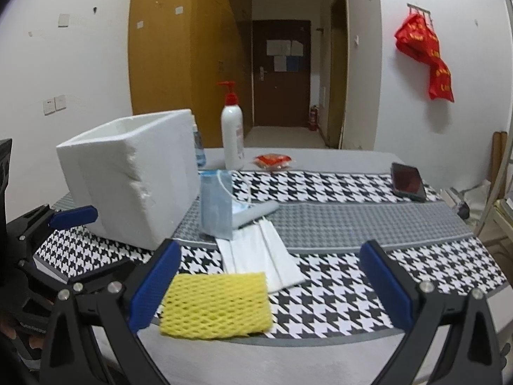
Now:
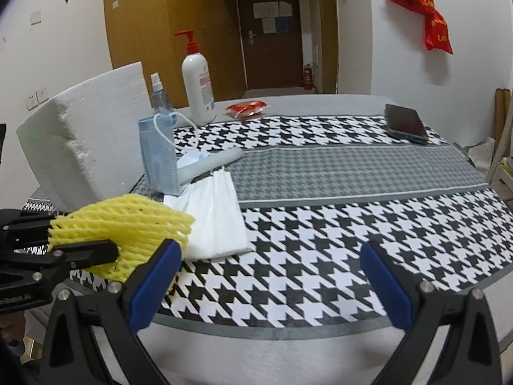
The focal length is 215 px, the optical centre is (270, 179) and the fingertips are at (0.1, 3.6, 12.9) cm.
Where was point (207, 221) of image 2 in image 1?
[266, 265]
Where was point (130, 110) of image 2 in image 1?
[183, 155]
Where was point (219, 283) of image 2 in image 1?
[276, 309]
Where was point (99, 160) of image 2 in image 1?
[157, 201]
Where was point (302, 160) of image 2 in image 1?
[327, 215]
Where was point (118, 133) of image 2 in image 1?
[173, 176]
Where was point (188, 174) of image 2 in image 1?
[236, 222]
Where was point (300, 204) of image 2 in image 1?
[329, 252]
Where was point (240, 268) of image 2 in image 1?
[290, 298]
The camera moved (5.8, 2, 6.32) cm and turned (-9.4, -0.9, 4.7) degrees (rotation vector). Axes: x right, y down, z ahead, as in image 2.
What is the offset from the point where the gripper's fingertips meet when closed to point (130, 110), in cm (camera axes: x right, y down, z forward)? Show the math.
Match in image 1: (183, 155)
Lens distortion: too large to triangulate
Depth ~ 24.4 cm
Right of the camera ~ -19.5 cm
Down from the camera ~ -9.6 cm
From the fingertips = (right, down, depth) - fingertips = (-19.5, -9.6, 24.4) - (0.1, 3.6, 12.9) = (-19.6, -13.2, 11.5) cm
Between the fingers? no
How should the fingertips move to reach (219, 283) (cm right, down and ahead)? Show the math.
Match in image 1: (276, 309)
Lens distortion: too large to triangulate
Depth ~ 14.8 cm
Right of the camera ~ -3.9 cm
Down from the camera ~ 8.0 cm
From the fingertips = (right, down, depth) - fingertips = (-3.9, 8.0, 14.8) - (0.1, 3.6, 12.9) = (-4.0, 4.4, 1.9) cm
Between the fingers? no
